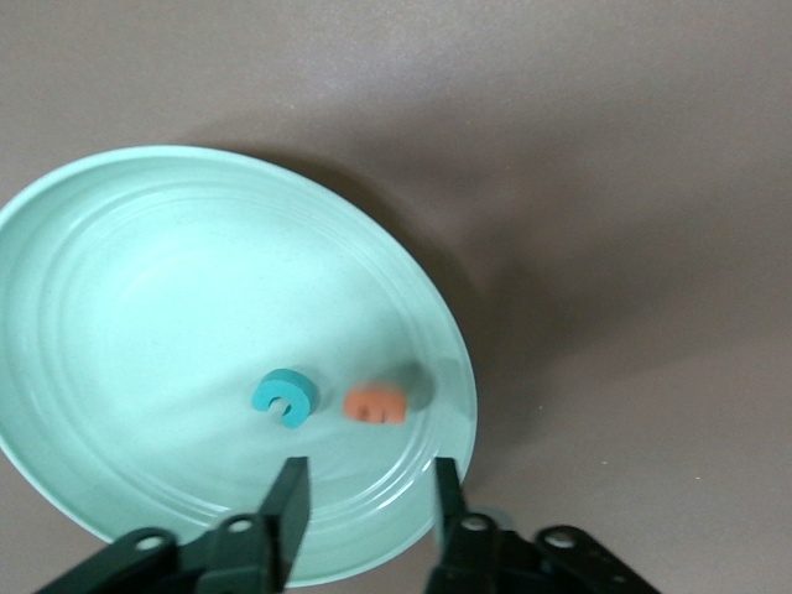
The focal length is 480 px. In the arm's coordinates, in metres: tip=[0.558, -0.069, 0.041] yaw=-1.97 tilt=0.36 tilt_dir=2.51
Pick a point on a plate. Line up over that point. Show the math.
Plate: at (171, 275)
Spot straight below the gripper: (381, 416)
Gap right in the image ≈ -0.079 m
Gap up in the image ≈ 0.060 m
Image right, in the arm's axes = (cos(yaw), sin(yaw)) = (cos(-1.97), sin(-1.97)) = (-0.389, -0.921)
Image up, in the arm's axes = (-sin(yaw), cos(yaw)) = (0.921, -0.389)
Move = gap right · image right + gap up · image up = -0.079 · (-0.389, -0.921) + 0.060 · (0.921, -0.389) = (0.086, 0.049) m
Target = tip + move = (0.558, -0.069) + (0.086, 0.049) = (0.644, -0.020) m
Distance to move = √(0.086² + 0.049²) = 0.099 m
Lined up already (within 0.02 m)? 0.099 ≥ 0.02, so no
